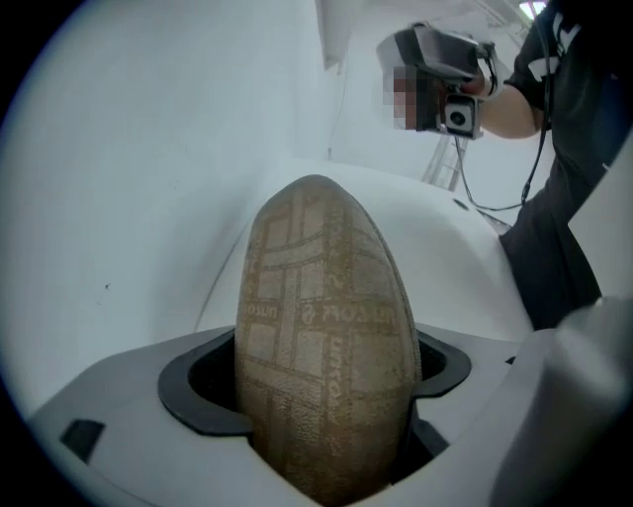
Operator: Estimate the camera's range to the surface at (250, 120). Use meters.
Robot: 0.201
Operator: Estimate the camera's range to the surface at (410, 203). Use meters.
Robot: 0.333
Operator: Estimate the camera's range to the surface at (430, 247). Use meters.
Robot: 0.239
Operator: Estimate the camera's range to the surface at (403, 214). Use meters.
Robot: 0.293
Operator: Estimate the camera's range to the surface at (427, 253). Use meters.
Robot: 0.227
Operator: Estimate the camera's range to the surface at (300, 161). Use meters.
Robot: 0.430
